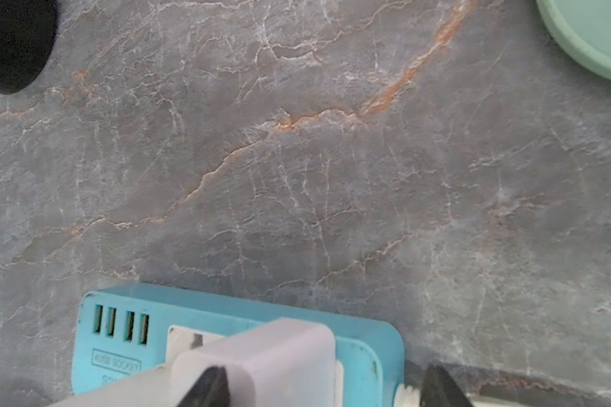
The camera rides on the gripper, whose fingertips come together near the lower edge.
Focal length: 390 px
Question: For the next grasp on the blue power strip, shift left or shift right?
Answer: Looks like left.

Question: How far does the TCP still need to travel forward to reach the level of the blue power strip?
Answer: It's 6.9 cm.

